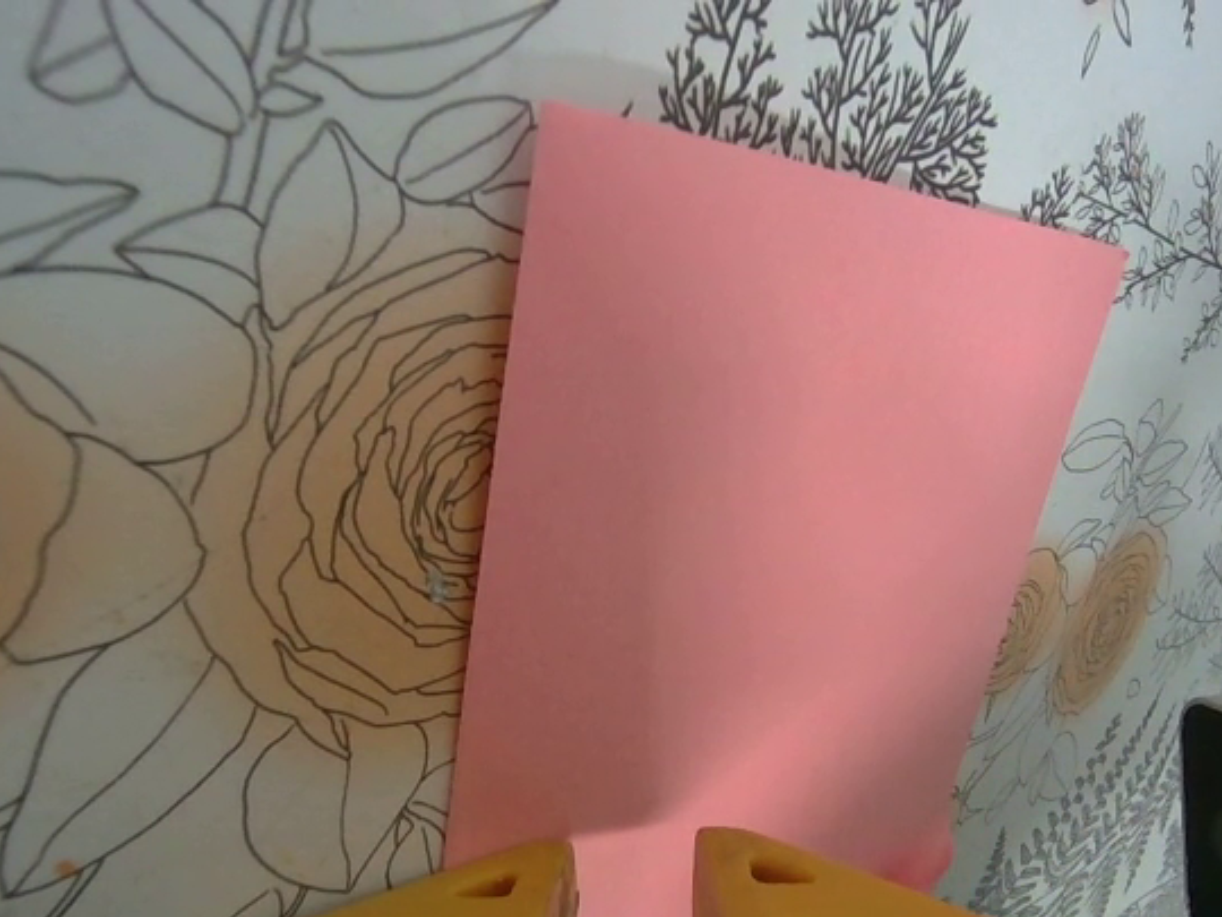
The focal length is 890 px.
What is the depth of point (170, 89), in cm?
4.8
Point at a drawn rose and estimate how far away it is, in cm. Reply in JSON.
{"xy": [1107, 621], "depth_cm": 17.0}
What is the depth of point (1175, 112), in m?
0.117
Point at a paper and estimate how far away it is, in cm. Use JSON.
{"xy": [781, 440], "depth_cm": 8.8}
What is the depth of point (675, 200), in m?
0.070
